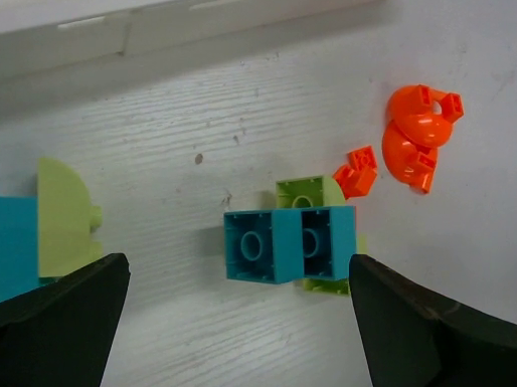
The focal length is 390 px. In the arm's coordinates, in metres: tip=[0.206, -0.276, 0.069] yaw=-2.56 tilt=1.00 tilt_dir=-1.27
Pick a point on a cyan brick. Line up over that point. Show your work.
Cyan brick: pixel (271, 246)
Spot straight below the gripper: (200, 257)
Gap right in the image ≈ 0.019 m
Gap up in the image ≈ 0.005 m
Image right, in the arm's axes = (cos(yaw), sin(yaw)) = (cos(-2.56), sin(-2.56)) = (-0.836, -0.549)
Image up, in the arm's axes = (-sin(yaw), cos(yaw)) = (0.549, -0.836)
Move = gap right × image right + gap up × image up = 0.019 × (-0.836, -0.549) + 0.005 × (0.549, -0.836) = (-0.013, -0.015) m
Goal = tip + move = (0.206, -0.276) + (-0.013, -0.015) = (0.193, -0.291) m
Length of the move = √((-0.013)² + (-0.015)²) = 0.01985 m
Lined up already (within 0.02 m)? 0.01985 < 0.02, so yes
